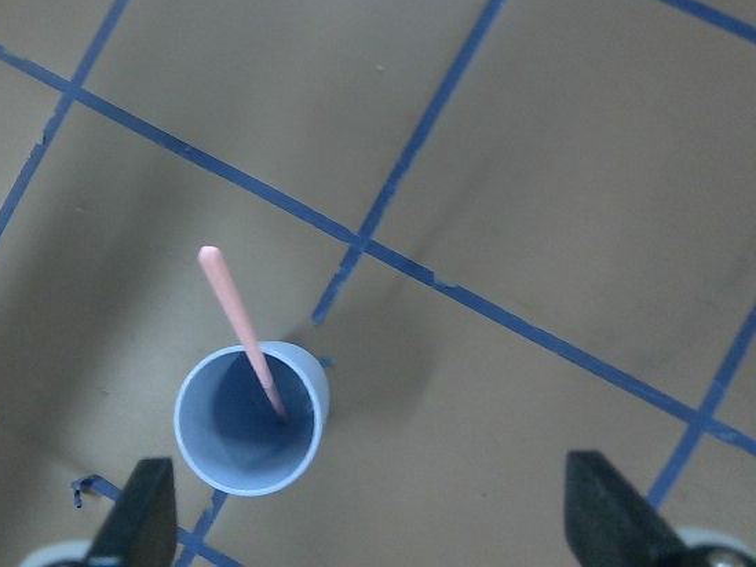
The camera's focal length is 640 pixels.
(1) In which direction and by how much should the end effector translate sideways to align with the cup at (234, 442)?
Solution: 63mm left
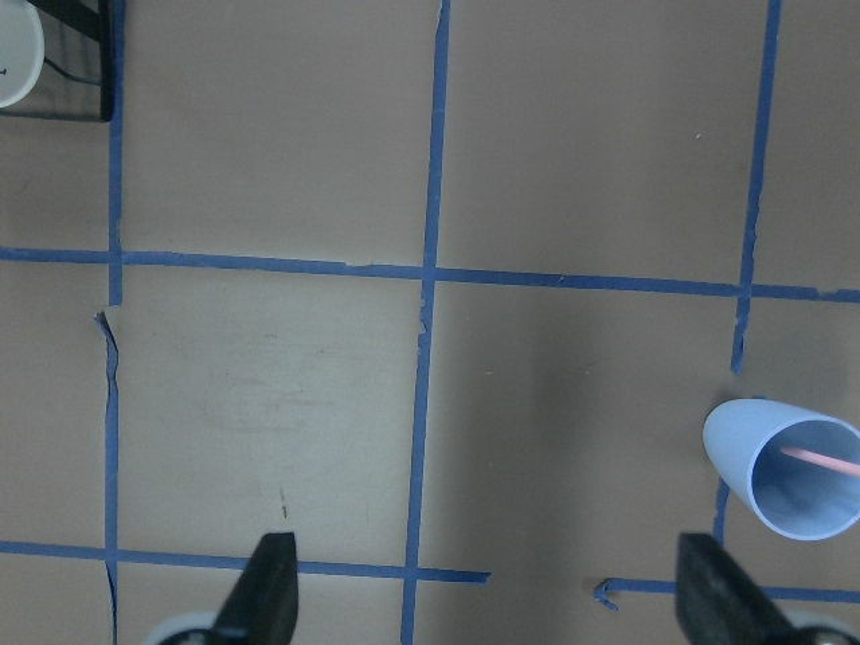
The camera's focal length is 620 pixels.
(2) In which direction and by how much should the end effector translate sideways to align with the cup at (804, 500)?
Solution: 239mm right
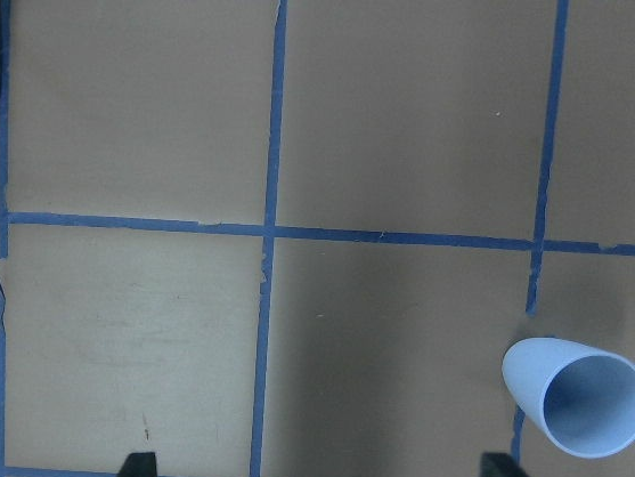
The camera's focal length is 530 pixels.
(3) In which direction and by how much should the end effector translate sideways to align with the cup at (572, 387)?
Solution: 247mm right
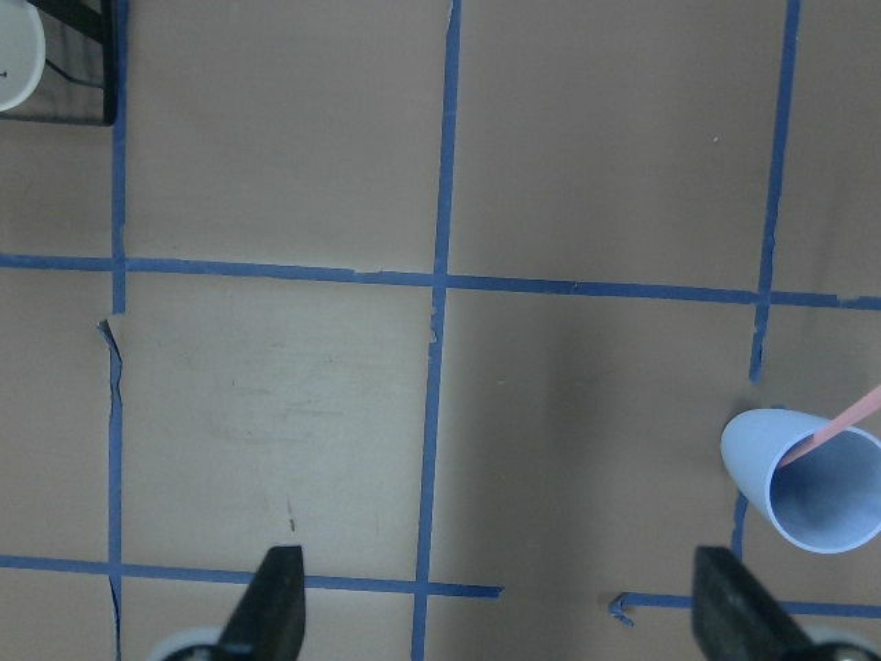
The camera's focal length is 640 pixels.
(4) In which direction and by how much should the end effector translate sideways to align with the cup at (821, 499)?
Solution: 244mm right
